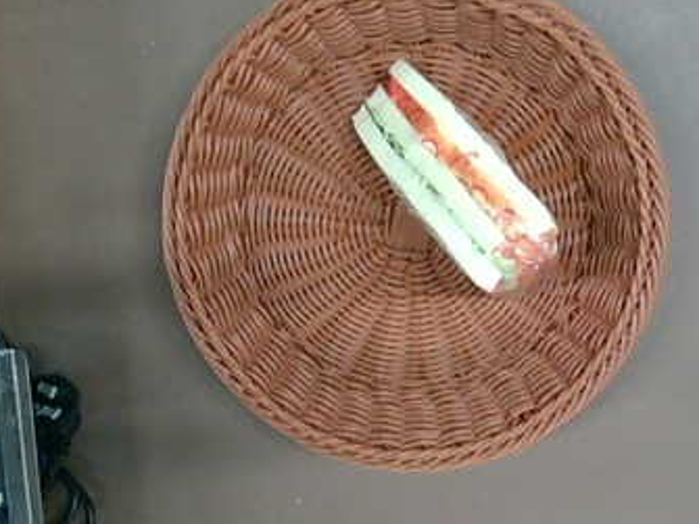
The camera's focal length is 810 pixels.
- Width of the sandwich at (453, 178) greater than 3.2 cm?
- Yep
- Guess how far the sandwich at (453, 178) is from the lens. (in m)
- Around 0.42 m
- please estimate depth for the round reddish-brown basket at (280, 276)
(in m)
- Around 0.52 m
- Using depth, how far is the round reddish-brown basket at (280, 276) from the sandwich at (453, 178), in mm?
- Around 151 mm
